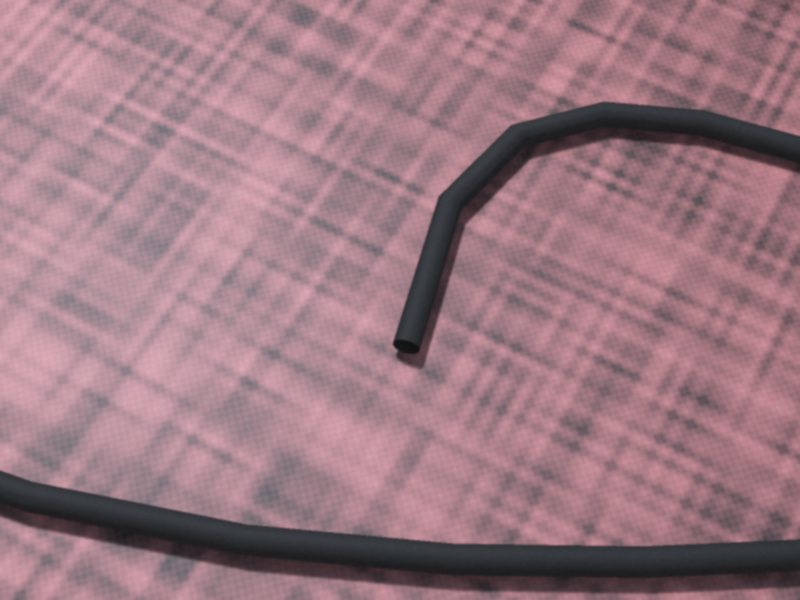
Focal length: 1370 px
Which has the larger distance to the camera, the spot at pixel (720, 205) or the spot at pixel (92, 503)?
The spot at pixel (720, 205).
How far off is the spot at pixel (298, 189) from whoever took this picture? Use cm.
32.5 centimetres.
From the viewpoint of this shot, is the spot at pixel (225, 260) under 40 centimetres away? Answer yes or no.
Yes.
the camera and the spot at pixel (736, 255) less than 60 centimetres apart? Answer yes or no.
Yes.
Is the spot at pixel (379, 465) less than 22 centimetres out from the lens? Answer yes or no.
No.
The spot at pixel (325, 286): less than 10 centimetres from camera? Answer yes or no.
No.
